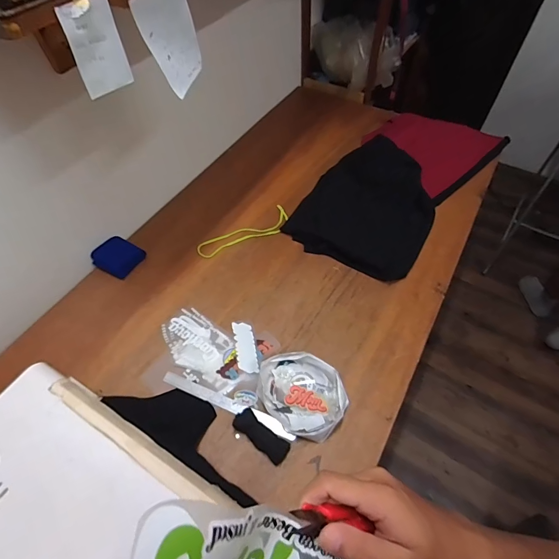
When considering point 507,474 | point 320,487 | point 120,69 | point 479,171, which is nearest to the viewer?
point 320,487

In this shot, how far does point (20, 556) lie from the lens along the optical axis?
0.515m

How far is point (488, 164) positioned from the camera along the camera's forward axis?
120.4 cm

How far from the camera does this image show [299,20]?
1.404 meters

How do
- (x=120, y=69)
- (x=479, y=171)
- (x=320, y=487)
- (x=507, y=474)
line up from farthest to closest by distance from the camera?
(x=507, y=474)
(x=479, y=171)
(x=120, y=69)
(x=320, y=487)

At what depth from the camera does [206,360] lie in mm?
845

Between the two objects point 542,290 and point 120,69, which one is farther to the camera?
point 542,290

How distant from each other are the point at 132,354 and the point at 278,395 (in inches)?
15.12

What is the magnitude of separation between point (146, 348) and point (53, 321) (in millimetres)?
287

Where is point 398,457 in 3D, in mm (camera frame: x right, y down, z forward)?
(489, 731, 1411)

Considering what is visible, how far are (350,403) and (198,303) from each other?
467 millimetres

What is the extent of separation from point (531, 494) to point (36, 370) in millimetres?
1763

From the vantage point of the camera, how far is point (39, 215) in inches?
34.28

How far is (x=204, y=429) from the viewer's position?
759mm

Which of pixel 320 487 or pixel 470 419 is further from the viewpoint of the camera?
pixel 470 419

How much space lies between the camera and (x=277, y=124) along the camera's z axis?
4.861ft

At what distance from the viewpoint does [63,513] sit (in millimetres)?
546

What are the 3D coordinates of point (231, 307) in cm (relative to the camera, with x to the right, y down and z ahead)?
(-12.8, 7.5, 92.5)

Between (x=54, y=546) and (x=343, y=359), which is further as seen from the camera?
(x=343, y=359)

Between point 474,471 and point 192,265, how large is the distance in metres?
1.425

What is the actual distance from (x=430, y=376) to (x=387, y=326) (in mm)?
882

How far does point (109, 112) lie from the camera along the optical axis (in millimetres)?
944

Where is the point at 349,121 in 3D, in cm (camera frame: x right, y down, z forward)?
(29.0, -65.2, 141.6)
